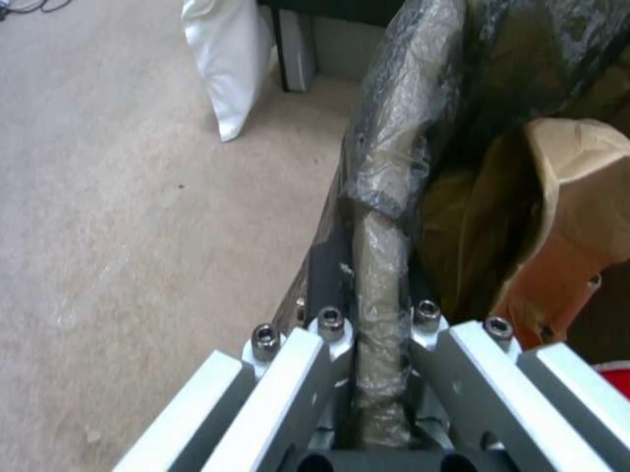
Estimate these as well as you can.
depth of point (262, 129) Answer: 81.2 cm
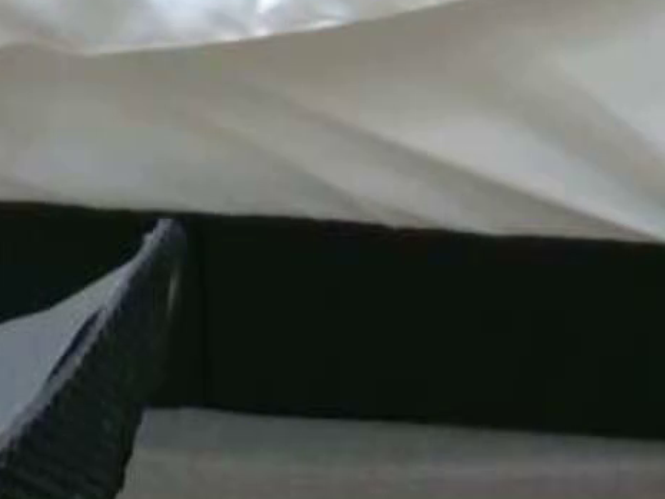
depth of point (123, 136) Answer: 43.1 cm
